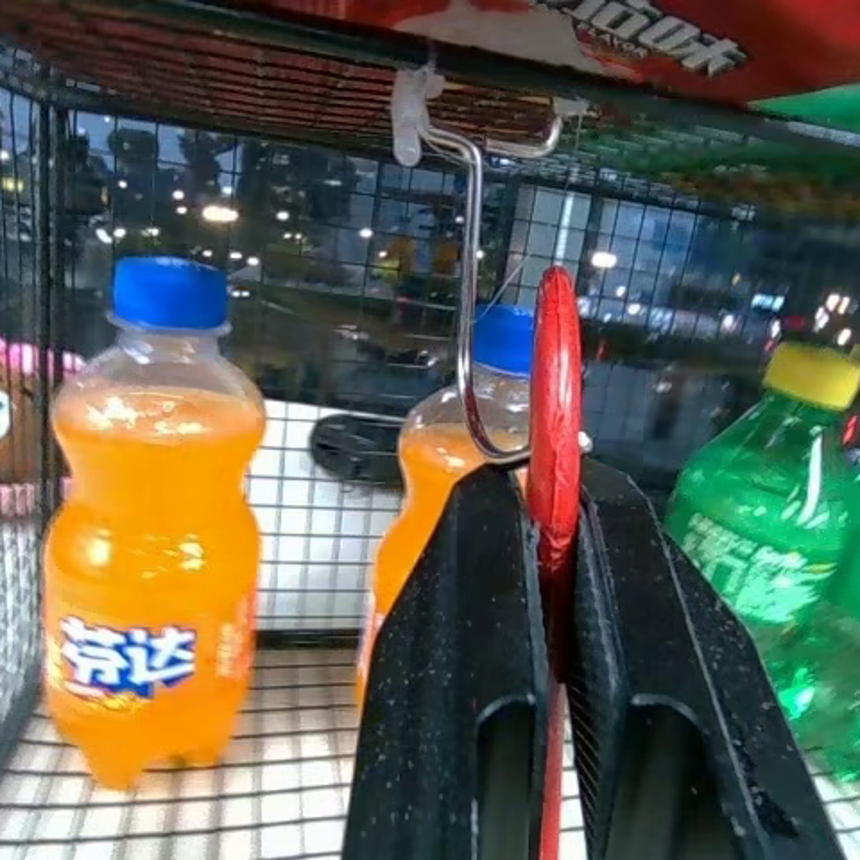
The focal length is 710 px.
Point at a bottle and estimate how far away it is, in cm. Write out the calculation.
Position in the image: (158, 425)
Edges: (53, 520), (257, 528)
Apparent size = sqrt((257 - 53)**2 + (528 - 520)**2) = 204 px
True size ~ 5.9 cm
Distance = focal length * true size / apparent size = 710 * 5.9 / 204 = 20.5 cm
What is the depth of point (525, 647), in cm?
6.0
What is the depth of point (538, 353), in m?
0.078
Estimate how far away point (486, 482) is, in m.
0.084
